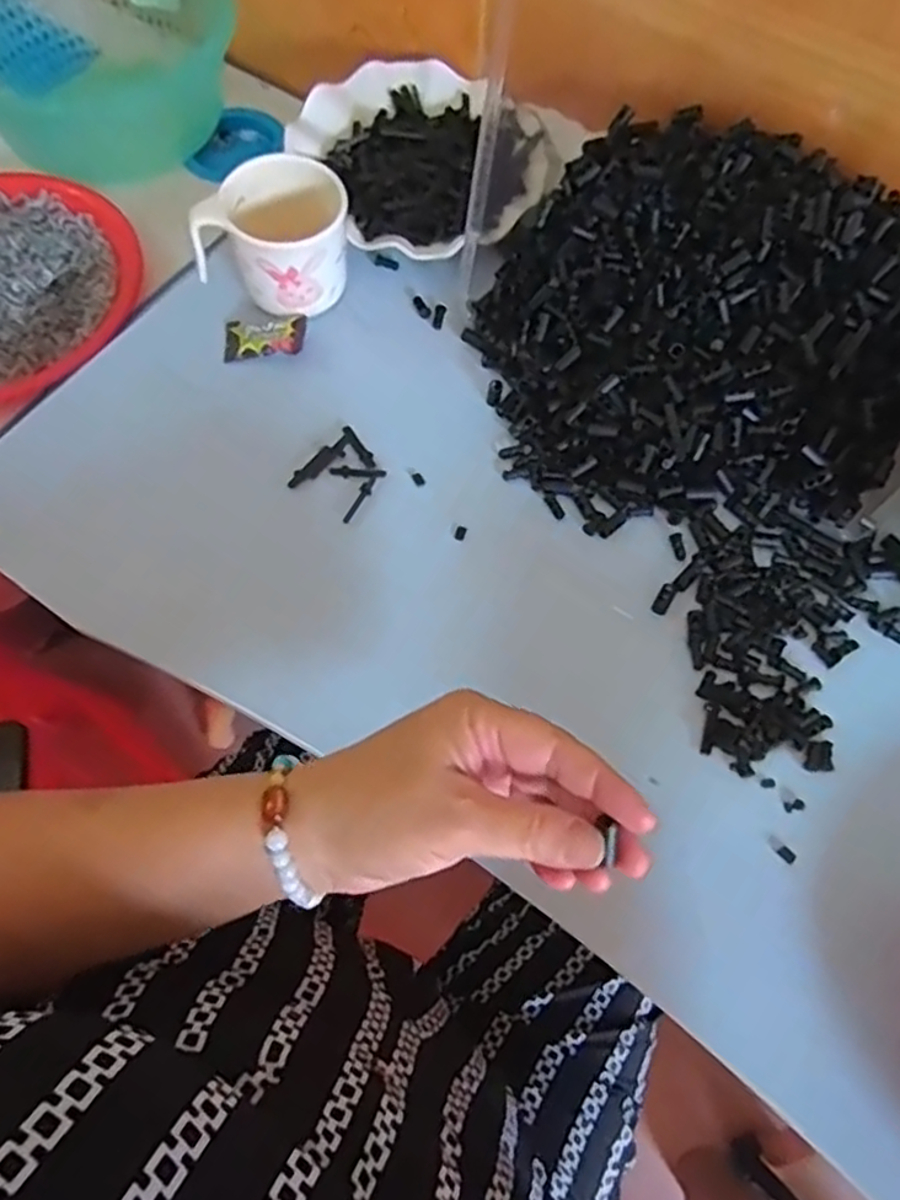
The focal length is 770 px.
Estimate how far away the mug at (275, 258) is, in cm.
50.2
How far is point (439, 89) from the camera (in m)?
0.54
